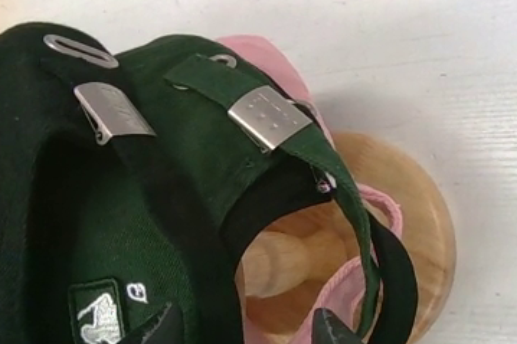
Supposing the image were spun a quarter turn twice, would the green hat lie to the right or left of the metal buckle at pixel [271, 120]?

Right

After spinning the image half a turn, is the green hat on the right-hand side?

Yes

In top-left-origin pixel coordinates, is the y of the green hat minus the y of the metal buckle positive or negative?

Positive

